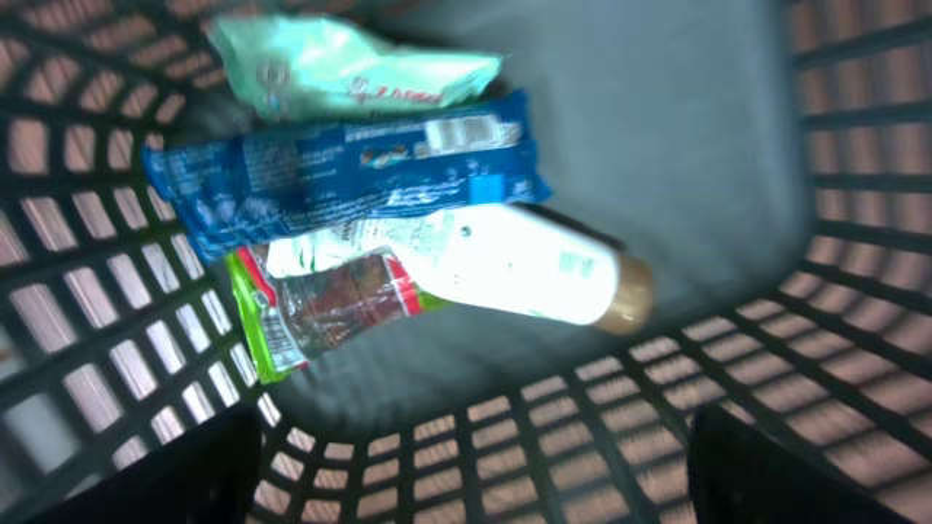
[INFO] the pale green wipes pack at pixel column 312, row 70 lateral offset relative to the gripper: 2.7 inches to the left
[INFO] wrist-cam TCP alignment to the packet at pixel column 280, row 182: 3.4 inches to the left, 0.4 inches up
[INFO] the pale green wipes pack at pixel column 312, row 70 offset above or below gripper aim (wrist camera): 2.2 inches up
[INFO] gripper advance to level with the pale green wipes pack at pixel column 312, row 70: 6.2 inches
